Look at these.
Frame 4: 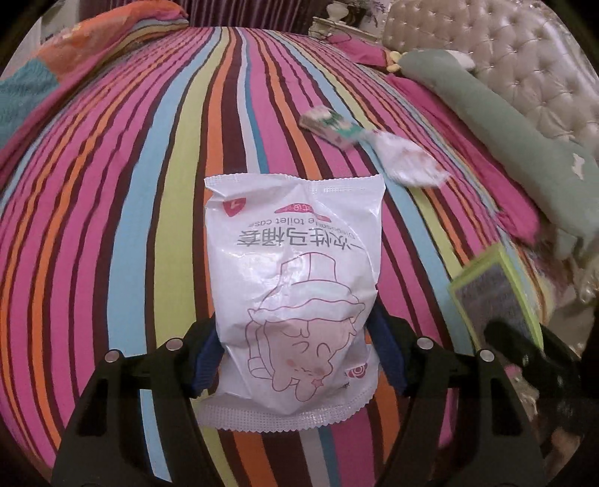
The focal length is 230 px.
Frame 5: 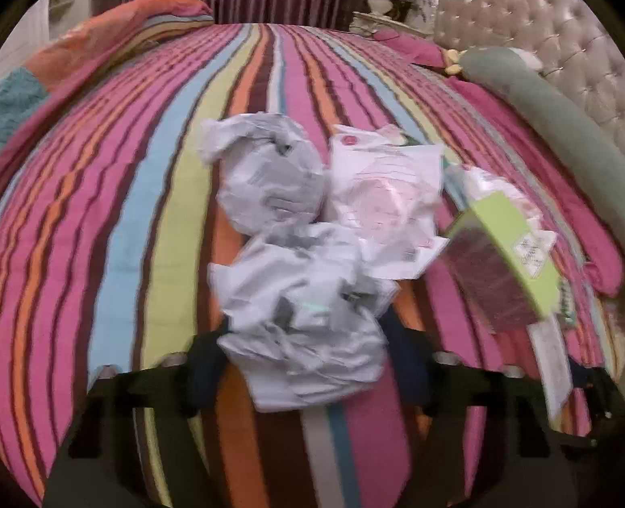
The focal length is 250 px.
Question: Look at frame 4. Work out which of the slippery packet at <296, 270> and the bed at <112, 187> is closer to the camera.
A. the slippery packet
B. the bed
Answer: A.

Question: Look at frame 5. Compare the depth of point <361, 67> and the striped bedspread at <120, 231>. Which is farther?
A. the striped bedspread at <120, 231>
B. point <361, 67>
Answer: B.

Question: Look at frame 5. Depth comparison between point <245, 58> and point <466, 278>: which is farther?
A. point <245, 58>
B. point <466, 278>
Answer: A.

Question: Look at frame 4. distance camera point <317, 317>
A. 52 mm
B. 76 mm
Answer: B.

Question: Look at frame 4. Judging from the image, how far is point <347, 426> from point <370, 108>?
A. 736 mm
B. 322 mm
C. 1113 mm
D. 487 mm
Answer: D.

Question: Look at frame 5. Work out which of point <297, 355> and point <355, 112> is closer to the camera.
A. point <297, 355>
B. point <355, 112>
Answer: A.

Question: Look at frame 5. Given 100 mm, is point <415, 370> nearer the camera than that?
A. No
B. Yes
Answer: B.

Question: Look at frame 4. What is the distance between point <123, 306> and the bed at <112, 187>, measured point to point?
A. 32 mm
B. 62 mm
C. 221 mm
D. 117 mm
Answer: D.

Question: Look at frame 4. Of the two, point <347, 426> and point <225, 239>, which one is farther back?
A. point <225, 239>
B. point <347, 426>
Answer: B.

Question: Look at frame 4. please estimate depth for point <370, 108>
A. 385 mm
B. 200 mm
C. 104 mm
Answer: A.

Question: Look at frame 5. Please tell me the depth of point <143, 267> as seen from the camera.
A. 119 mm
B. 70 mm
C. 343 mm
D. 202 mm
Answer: A.

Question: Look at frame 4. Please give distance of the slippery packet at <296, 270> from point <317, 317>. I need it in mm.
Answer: 18 mm

